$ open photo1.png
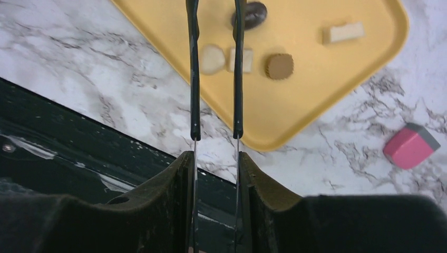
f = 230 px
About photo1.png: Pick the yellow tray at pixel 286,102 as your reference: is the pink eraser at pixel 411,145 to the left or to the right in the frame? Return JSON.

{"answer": "right"}

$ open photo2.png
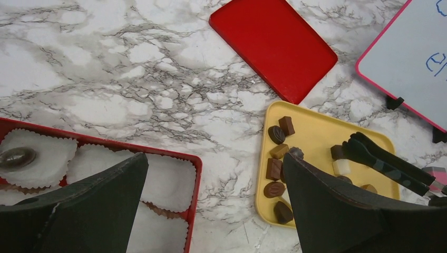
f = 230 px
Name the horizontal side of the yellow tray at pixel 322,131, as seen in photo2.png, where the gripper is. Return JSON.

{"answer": "left"}

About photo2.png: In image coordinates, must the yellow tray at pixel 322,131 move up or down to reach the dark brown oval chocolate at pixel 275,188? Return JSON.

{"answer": "down"}

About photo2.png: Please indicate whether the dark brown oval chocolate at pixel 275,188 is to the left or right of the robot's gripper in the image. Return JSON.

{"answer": "right"}

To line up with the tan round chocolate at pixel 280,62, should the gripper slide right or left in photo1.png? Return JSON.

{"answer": "right"}

